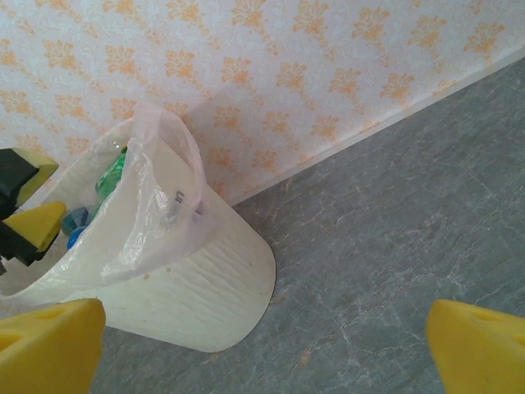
what's the side-to-side gap from the fingers to the thin liner bag seen at (160, 198)
A) right by 10.5 cm
B) left by 10.5 cm
Answer: B
fingertips to the thin liner bag seen at (160, 198), forward component along the approach axis only?
A) 10.3 cm
B) 45.2 cm
C) 4.9 cm
D) 21.6 cm
Answer: D
